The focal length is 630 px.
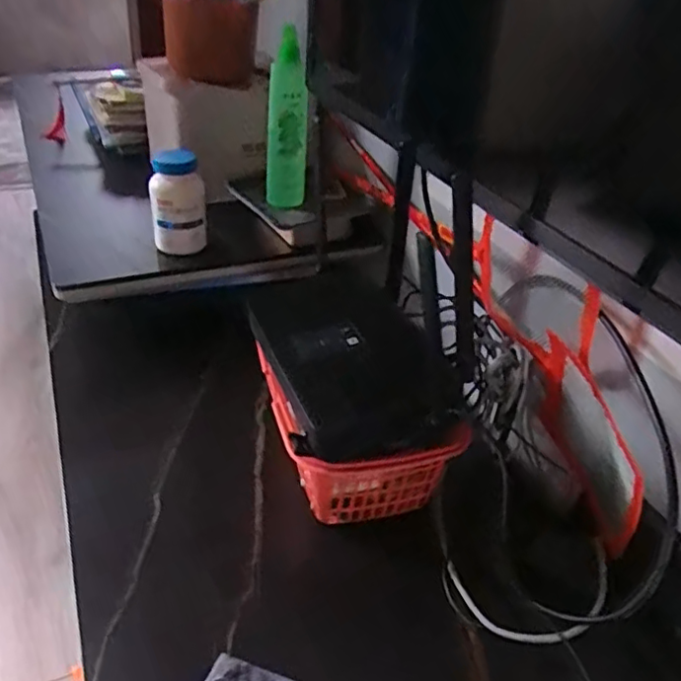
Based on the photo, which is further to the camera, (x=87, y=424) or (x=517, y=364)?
(x=87, y=424)

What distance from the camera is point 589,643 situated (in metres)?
0.438

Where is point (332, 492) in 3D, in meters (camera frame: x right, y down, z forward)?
(-0.007, 0.120, 0.493)

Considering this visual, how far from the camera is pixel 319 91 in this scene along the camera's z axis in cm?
69.6

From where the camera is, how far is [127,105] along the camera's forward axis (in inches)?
34.88

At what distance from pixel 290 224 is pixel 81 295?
251 millimetres

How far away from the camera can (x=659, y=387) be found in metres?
0.465

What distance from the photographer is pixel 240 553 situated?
0.665 meters

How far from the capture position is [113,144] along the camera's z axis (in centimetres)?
90.5

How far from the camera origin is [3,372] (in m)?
1.366

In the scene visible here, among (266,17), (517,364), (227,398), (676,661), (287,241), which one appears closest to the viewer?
(676,661)

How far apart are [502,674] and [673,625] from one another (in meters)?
0.121

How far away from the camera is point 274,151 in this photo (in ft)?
2.364

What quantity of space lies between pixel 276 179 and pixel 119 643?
1.752ft

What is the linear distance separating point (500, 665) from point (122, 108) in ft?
2.743

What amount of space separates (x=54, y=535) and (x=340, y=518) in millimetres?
605

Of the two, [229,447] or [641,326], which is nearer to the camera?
[641,326]

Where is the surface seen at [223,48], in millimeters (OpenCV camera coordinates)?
(-156, -389, 835)

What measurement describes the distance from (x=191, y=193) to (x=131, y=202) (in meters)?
0.193

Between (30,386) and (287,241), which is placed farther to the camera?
(30,386)

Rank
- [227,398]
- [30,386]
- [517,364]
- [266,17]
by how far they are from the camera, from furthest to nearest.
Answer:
[30,386] → [266,17] → [227,398] → [517,364]

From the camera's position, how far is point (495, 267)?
22.46 inches

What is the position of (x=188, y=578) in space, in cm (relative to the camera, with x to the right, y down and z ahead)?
(-15.9, 24.8, 65.2)
